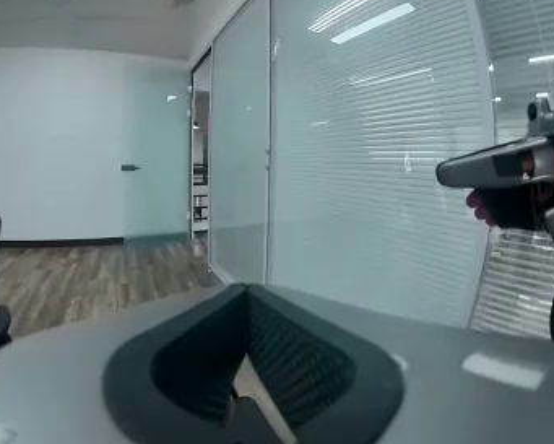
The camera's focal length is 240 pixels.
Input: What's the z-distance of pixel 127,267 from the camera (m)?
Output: I'd estimate 2.106 metres.
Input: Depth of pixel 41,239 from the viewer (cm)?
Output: That's 195.4 centimetres.
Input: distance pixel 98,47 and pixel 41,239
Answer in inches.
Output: I'd say 86.1 inches.
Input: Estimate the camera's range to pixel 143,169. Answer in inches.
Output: Roughly 95.6 inches.
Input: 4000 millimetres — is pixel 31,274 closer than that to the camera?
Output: yes
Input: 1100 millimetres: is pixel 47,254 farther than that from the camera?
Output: yes
